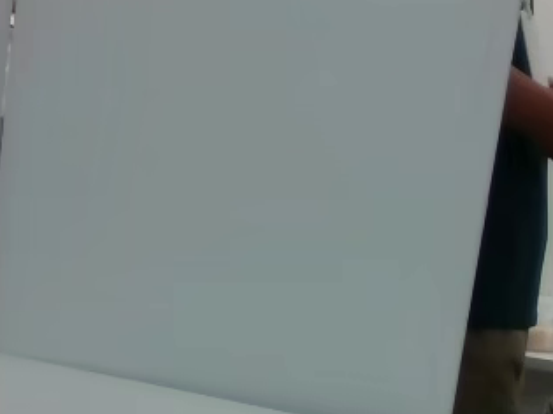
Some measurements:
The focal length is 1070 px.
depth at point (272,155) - 819 mm
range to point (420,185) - 793 mm
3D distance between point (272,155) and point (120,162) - 125 mm
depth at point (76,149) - 859 mm
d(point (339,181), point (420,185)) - 58 mm
